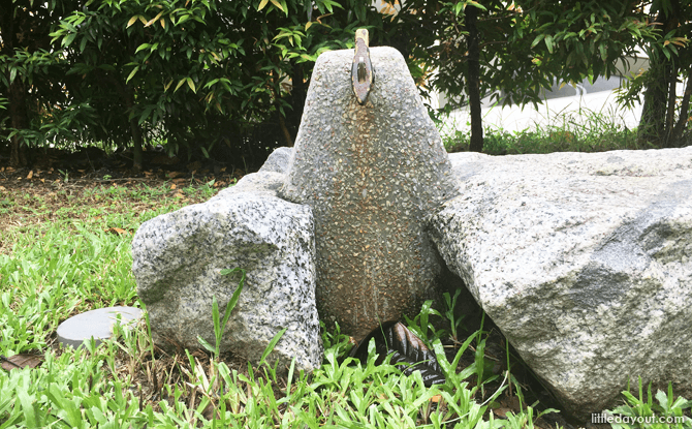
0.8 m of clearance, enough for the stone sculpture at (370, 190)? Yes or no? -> yes
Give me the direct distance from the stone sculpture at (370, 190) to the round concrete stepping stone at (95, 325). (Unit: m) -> 0.68 m
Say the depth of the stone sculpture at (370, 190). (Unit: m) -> 1.34 m
